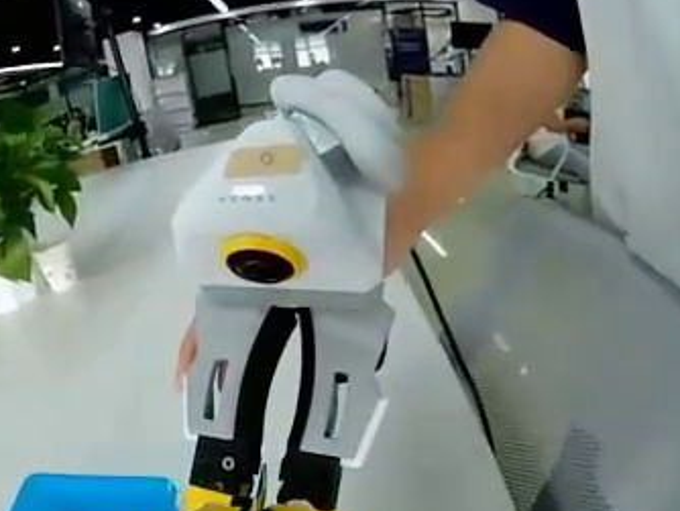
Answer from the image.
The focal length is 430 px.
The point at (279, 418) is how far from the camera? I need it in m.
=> 0.339 metres
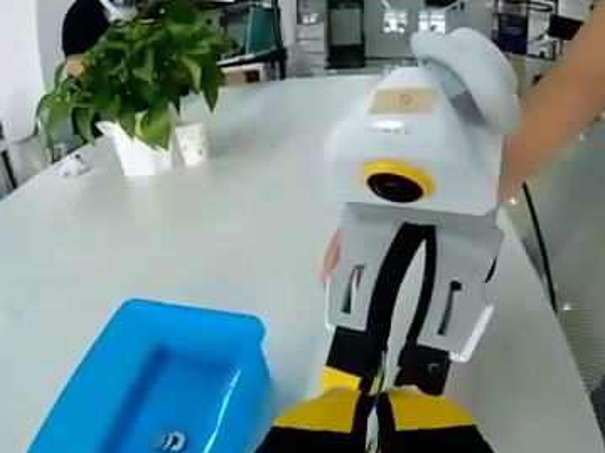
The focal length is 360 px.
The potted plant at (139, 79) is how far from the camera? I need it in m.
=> 0.512 metres
